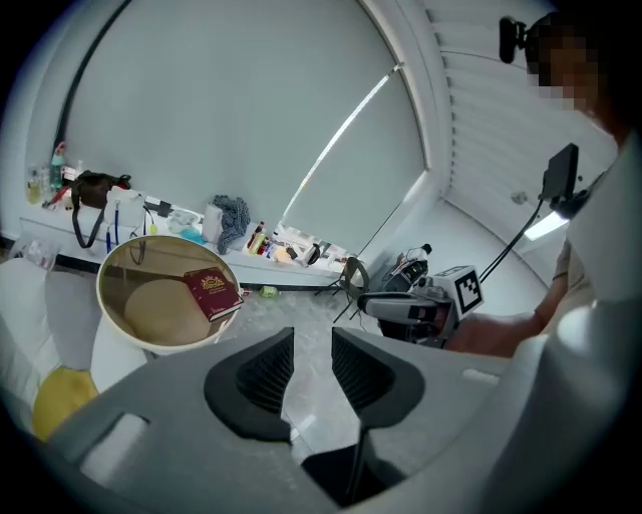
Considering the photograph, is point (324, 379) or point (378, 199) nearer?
point (324, 379)

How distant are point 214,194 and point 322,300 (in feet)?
5.548

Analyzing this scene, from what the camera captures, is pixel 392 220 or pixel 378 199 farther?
pixel 392 220

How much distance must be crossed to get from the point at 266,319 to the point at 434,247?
11.079 feet

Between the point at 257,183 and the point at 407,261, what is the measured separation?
219.2cm

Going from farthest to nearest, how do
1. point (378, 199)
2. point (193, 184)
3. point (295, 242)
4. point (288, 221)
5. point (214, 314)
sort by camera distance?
point (378, 199) → point (295, 242) → point (288, 221) → point (193, 184) → point (214, 314)

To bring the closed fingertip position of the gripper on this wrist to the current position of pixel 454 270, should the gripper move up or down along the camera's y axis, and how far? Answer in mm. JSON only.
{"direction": "up", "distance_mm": 30}

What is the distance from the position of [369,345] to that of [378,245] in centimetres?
268.4

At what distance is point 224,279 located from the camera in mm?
610

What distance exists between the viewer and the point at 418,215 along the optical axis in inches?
103.41

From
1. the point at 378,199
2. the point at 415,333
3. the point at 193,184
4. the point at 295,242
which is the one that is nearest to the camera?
the point at 415,333

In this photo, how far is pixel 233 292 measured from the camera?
1.939 feet

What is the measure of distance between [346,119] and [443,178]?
7.975 ft

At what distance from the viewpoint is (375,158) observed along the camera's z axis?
1421mm

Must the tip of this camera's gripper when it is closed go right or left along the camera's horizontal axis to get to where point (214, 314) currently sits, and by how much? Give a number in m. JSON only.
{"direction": "left", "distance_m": 0.394}

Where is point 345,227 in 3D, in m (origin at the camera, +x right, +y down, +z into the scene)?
(0.325, -0.367, 1.924)

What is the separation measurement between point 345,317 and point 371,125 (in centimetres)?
222.9

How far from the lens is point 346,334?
0.095 metres

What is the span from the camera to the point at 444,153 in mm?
1591

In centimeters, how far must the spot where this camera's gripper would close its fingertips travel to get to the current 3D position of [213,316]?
55.5

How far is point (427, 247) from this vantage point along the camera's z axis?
2188 millimetres

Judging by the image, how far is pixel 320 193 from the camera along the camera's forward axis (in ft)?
4.463

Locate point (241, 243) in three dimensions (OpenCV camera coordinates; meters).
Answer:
(-0.572, -0.087, 1.014)

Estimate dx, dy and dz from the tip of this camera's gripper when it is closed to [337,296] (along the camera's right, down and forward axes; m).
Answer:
(0.261, 0.598, 2.220)

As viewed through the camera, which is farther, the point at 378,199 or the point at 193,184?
the point at 378,199

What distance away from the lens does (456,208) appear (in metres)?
2.580

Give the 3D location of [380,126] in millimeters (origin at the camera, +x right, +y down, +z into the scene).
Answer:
(599, -1284, 1178)
